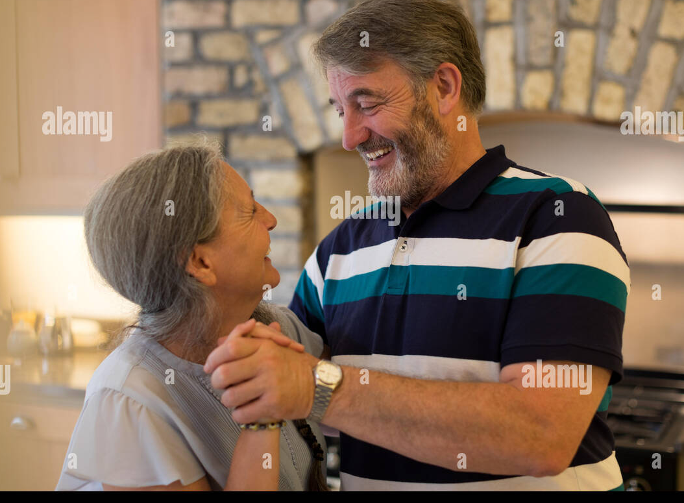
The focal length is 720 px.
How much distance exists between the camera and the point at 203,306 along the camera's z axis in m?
1.11

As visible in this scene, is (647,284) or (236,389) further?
(647,284)

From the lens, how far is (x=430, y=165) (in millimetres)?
1218

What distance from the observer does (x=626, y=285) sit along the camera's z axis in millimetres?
1047

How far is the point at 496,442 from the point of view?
938 millimetres

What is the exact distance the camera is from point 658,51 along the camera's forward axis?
2.26 m

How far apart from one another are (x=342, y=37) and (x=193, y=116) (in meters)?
1.71

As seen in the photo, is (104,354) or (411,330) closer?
(411,330)

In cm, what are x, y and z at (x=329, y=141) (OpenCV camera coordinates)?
(-4, -40, 264)

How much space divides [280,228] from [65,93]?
102 centimetres

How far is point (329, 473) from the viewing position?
98.5 inches

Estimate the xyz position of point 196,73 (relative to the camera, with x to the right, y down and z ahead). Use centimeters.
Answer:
(-56, -68, 275)

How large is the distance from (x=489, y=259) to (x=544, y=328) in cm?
16

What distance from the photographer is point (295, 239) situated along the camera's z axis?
8.82 feet

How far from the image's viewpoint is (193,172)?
1.06m

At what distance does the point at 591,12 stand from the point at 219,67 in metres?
1.35

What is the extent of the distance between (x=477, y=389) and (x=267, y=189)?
6.14 ft

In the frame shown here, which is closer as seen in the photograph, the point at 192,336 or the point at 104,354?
the point at 192,336

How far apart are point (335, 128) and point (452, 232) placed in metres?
1.52

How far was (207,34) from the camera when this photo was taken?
272 cm

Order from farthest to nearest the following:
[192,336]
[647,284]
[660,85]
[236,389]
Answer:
[647,284] → [660,85] → [192,336] → [236,389]

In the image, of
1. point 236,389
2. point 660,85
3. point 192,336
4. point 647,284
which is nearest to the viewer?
point 236,389

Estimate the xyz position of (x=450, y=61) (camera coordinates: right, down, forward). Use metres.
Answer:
(0.19, -0.33, 1.22)
